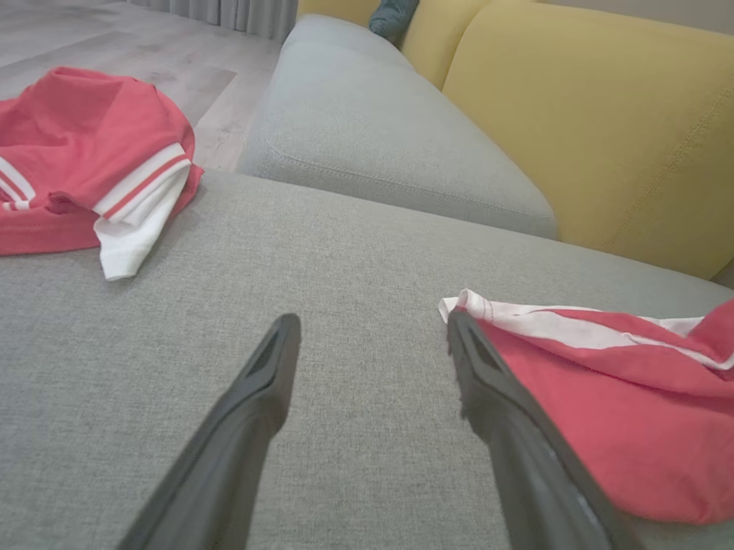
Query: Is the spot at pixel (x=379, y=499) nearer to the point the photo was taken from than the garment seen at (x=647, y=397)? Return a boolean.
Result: true
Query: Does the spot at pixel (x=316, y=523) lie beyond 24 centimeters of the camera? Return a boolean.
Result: false
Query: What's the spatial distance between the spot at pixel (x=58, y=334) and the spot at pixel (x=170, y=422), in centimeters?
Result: My estimate is 7.6 centimeters.
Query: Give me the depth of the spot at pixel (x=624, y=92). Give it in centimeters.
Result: The camera is 64.4 centimeters from the spot at pixel (x=624, y=92).
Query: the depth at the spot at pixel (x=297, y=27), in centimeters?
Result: Roughly 179.2 centimeters from the viewpoint.
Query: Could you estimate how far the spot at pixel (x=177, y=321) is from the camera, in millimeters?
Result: It's about 204 millimeters away.
